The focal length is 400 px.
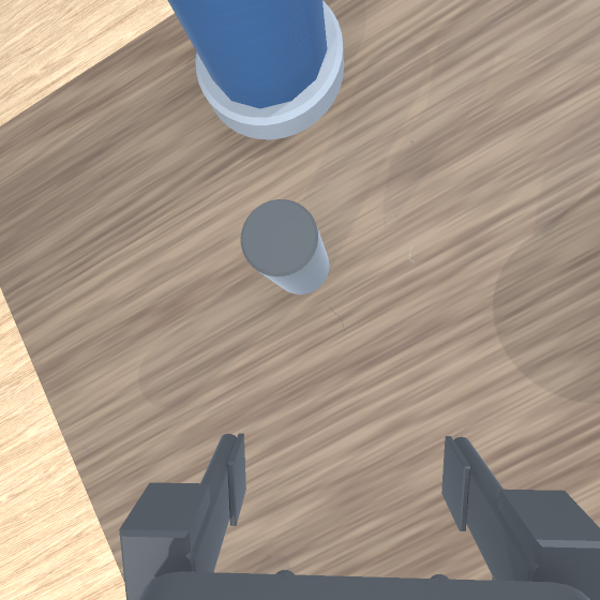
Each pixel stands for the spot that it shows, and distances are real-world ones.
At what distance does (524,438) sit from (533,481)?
2.2cm

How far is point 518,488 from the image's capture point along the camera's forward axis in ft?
0.690

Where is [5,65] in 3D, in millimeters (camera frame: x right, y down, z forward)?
(-767, -610, 1034)

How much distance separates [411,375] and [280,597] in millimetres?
159

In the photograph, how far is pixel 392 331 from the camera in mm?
227

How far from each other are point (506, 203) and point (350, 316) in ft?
0.358

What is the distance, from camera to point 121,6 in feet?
3.286

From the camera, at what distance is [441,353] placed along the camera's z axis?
22.2cm

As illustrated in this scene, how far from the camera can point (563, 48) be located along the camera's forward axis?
0.229m

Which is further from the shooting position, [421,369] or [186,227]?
[186,227]

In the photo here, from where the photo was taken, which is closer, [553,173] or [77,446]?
[553,173]

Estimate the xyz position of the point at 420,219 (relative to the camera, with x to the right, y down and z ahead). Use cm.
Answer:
(7.0, -4.7, 23.1)

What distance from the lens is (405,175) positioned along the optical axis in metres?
0.235

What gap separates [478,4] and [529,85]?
6.0 cm

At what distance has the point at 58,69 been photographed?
1010 millimetres

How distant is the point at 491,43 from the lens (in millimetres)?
236
